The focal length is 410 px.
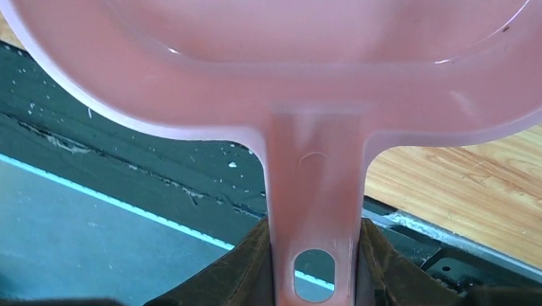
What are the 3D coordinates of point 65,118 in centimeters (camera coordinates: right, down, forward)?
(-14.6, -2.4, 31.1)

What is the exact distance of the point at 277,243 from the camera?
116 millimetres

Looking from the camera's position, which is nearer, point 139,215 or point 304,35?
point 304,35

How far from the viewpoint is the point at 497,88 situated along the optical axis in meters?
0.098

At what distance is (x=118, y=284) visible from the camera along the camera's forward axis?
1.618 feet

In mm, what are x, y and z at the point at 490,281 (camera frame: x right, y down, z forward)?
(170, 100, 294)

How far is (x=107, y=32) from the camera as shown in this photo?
11.2cm

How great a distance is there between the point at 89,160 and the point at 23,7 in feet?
0.841

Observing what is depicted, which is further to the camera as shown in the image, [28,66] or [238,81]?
[28,66]

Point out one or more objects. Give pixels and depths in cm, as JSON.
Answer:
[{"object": "pink dustpan", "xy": [323, 35], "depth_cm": 11.3}]

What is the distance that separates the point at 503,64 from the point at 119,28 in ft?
0.334

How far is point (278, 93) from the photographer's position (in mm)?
109

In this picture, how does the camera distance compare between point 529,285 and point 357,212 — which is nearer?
point 357,212

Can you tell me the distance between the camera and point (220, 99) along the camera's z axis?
4.29 inches

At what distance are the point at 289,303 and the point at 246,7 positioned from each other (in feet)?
0.285

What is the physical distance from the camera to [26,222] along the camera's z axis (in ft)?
1.449

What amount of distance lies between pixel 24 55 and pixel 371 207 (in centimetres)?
25.2

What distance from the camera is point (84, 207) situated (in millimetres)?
390
